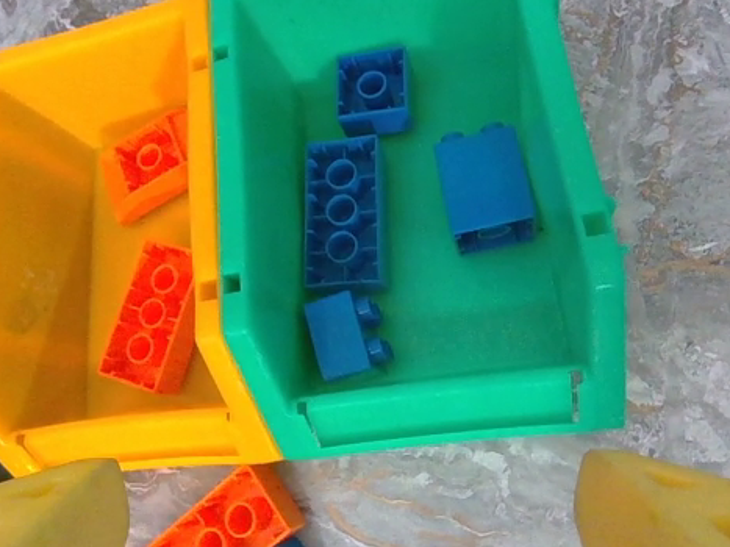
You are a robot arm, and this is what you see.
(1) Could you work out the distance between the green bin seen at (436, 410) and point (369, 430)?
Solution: 0.025 m.
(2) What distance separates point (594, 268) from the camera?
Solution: 0.172 m.
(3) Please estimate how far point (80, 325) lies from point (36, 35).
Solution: 0.197 m.
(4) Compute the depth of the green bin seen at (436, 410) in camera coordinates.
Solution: 0.210 m.
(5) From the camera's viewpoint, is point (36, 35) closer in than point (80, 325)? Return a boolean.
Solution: False
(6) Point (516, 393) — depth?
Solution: 0.203 m.
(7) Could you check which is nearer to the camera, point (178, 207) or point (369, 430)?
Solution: Point (369, 430).
